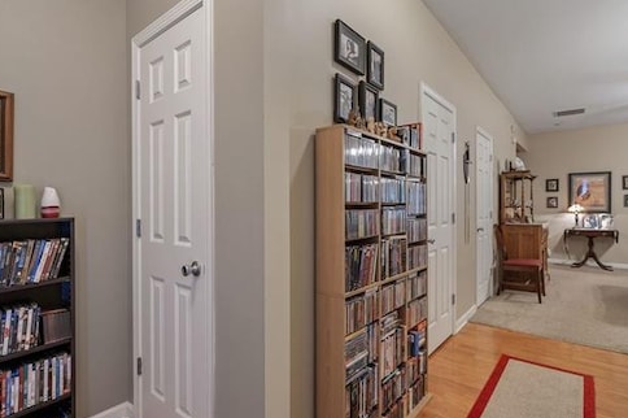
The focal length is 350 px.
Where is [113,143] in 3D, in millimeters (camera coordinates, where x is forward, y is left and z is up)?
(1949, 1112, 365)

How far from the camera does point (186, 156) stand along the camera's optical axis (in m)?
1.63

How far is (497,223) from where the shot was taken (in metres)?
5.17

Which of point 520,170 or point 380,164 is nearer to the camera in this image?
point 380,164

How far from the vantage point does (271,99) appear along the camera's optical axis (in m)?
1.29

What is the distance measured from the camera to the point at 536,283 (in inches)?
188

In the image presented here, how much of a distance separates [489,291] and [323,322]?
12.5 ft

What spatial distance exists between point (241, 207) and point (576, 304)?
15.4 ft

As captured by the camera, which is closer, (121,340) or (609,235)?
(121,340)

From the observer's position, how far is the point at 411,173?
2.09 m

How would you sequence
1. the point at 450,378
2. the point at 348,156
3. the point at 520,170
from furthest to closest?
the point at 520,170, the point at 450,378, the point at 348,156

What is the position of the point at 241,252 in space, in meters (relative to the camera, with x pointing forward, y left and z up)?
(1.36, 0.28, -0.17)

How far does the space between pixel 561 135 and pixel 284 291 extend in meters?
8.44

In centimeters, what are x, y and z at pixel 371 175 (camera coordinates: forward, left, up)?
(169, -28, 16)

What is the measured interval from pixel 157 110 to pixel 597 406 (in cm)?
304

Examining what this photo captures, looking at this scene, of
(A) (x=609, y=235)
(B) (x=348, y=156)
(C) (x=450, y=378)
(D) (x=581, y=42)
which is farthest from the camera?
(A) (x=609, y=235)

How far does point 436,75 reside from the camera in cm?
304

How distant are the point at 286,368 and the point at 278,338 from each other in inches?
5.3

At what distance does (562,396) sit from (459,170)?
6.58 feet

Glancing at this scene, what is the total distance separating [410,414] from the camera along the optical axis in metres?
2.01

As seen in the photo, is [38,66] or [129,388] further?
[129,388]

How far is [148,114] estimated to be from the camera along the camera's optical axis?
1.85m

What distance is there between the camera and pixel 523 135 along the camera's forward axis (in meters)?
7.45
